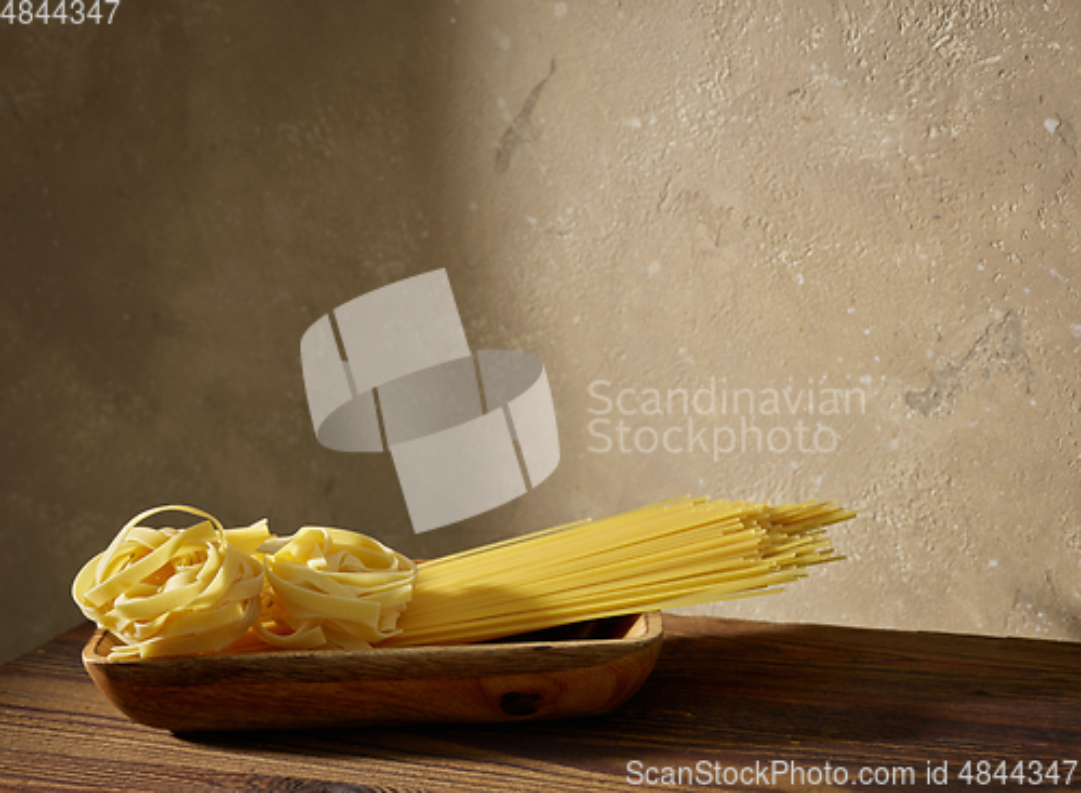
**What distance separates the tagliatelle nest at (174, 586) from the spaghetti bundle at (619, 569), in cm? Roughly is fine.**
16 cm.

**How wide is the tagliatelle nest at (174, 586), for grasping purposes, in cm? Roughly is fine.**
7 cm.

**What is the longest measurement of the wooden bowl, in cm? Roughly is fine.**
19 cm.

